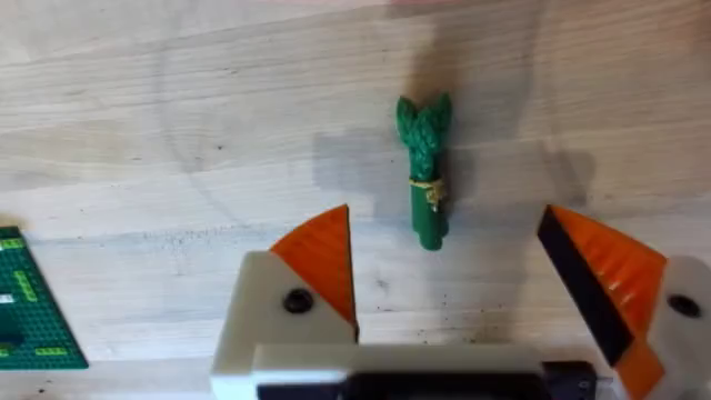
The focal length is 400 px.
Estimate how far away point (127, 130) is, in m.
0.295
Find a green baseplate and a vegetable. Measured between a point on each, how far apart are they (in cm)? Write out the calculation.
Green baseplate: at (22, 300), depth ~ 37.0 cm
Vegetable: at (424, 167), depth ~ 25.7 cm
Difference in the image plane ~ 36.6 cm
Depth difference = 37.0 - 25.7 = 11.3 cm
Straight-line distance = sqrt(difference in the image plane**2 + depth difference**2) = sqrt(36.6**2 + 11.3**2) = 38.3 cm
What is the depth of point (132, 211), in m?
0.323
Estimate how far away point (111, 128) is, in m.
0.295
